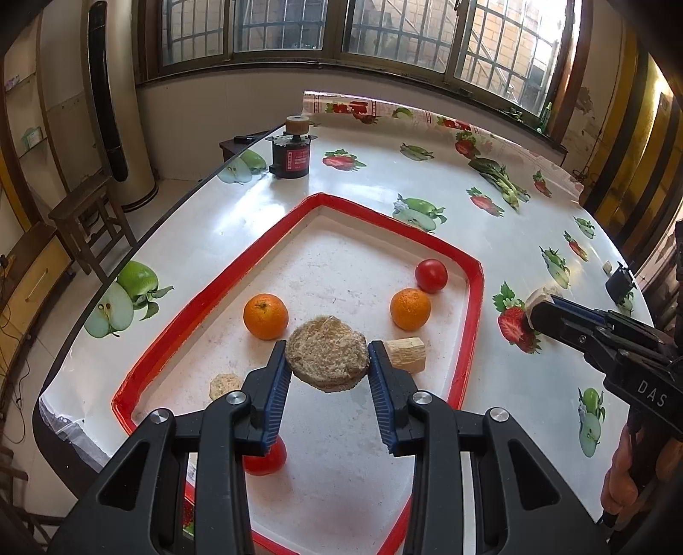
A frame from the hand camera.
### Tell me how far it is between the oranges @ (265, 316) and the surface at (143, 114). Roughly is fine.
roughly 83 inches

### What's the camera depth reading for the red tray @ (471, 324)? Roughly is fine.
roughly 8 inches

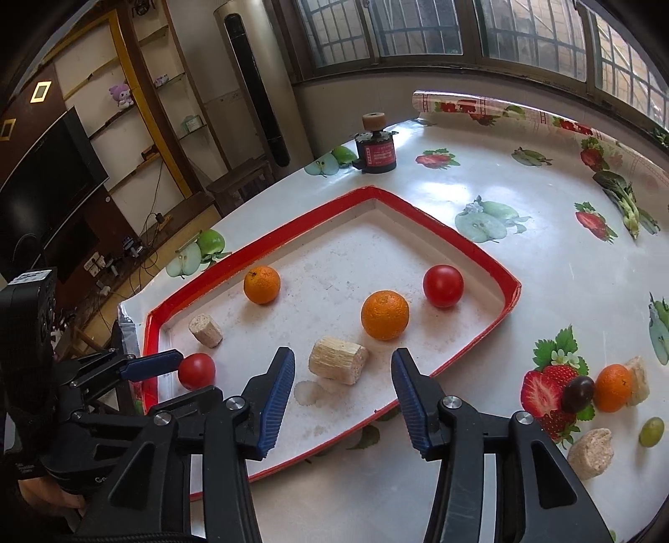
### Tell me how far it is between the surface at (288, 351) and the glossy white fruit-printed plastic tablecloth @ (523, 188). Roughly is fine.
roughly 14 inches

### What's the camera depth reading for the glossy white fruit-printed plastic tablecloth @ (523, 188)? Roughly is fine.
roughly 11 inches

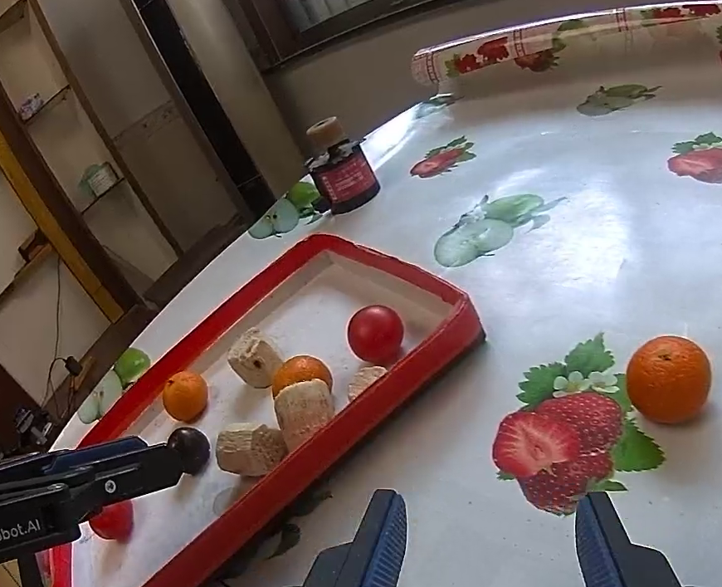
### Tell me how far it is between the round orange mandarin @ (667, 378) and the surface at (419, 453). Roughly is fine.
roughly 5 inches

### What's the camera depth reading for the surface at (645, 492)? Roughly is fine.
roughly 6 inches

